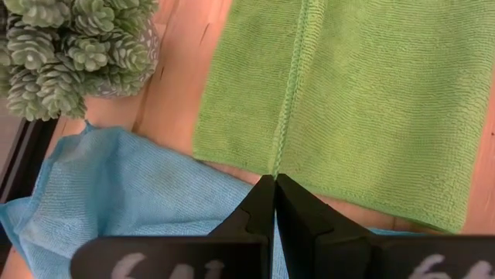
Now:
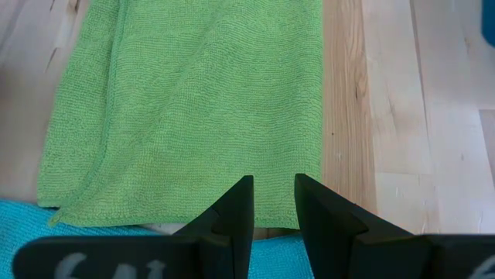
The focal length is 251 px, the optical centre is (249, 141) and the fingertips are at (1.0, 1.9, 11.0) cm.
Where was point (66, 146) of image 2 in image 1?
[214, 110]
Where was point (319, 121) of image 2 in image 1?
[482, 115]
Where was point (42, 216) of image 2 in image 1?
[196, 167]
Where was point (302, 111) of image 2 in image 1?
[460, 101]
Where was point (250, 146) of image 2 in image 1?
[387, 130]
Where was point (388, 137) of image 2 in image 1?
out of view
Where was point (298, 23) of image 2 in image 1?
out of view
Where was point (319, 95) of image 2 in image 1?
[487, 85]
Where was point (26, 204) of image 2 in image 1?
[184, 156]
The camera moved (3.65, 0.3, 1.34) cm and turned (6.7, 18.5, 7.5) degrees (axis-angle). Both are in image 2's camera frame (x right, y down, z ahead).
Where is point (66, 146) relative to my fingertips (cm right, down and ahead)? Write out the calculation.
Same point in image 1: (214, 110)
Lens distortion: small
Without the rotation = (214, 110) rotated by (-6.7, -18.5, -7.5) degrees = (123, 149)
Parallax in x = 123 − 66 = 57 px
Pixels from centre = 123 − 249 = -126 px
Depth = (focal length × move right − pixels from centre × move ahead) ÷ parallax = (251 × 3.65 − (-126) × 1.34) ÷ 57 = (916.15 − (-168.84)) ÷ 57 = 1084.99 ÷ 57 = 19.0 cm
Right of the camera = (x − centre x) × depth ÷ focal length = (66 − 249) × 19.0 ÷ 251 = -13.9 cm
Down from the camera = (y − centre y) × depth ÷ focal length = (146 − 141) × 19.0 ÷ 251 = 0.4 cm
From the fingertips = (right, down, depth) − fingertips = (-13.9, 0.4, 19.0) − (1.0, 1.9, 11.0) = (-14.9, -1.5, 8.0) cm
Between the fingers? no
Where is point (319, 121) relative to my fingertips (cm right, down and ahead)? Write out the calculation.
Same point in image 1: (482, 115)
Lens distortion: small
Without the rotation = (482, 115) rotated by (-6.7, -18.5, -7.5) degrees = (359, 127)
Parallax in x = 359 − 319 = 40 px
Pixels from centre = 359 − 249 = 110 px
Depth = (focal length × move right − pixels from centre × move ahead) ÷ parallax = (251 × 3.65 − 110 × 1.34) ÷ 40 = (916.15 − 147.4) ÷ 40 = 768.75 ÷ 40 = 19.2 cm
Right of the camera = (x − centre x) × depth ÷ focal length = (319 − 249) × 19.2 ÷ 251 = 5.4 cm
Down from the camera = (y − centre y) × depth ÷ focal length = (121 − 141) × 19.2 ÷ 251 = -1.5 cm
From the fingertips = (right, down, depth) − fingertips = (5.4, -1.5, 19.2) − (1.0, 1.9, 11.0) = (4.4, -3.4, 8.2) cm
Between the fingers? no
